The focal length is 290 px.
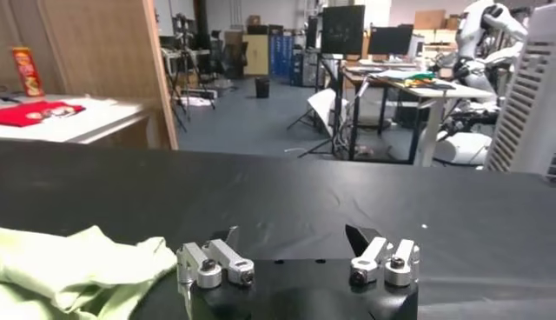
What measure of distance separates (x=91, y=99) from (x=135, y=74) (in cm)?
35.9

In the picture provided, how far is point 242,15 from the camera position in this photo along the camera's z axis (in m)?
6.824

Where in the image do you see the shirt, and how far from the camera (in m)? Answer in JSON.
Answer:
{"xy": [79, 264], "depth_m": 0.314}

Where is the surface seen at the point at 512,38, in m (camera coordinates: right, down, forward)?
(1.731, -0.939, 2.111)

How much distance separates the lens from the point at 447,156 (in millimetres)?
2423

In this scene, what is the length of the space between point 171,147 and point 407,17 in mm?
6862

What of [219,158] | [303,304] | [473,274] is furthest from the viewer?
[219,158]

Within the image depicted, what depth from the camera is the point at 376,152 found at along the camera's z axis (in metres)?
2.790

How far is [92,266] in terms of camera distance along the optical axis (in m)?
0.313

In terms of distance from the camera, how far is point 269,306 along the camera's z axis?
0.429 feet

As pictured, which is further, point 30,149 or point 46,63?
point 46,63

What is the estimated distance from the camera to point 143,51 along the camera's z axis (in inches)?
55.89

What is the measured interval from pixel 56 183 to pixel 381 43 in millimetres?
3817

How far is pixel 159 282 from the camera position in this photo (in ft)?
1.047

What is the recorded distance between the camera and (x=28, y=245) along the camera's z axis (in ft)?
1.097

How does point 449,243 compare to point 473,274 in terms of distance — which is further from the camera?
point 449,243

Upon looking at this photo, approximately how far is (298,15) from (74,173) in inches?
281.69

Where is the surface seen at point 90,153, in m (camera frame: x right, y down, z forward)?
(-0.437, -0.027, 0.657)
